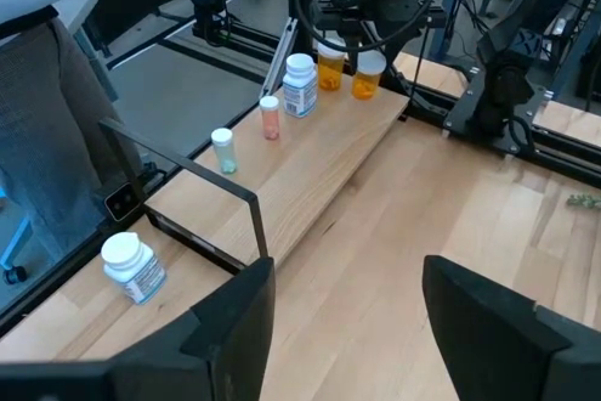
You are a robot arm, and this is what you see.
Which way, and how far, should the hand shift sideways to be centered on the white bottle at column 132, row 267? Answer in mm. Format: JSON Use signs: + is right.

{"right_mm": -213}

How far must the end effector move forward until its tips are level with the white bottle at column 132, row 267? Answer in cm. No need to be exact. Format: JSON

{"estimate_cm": 28}

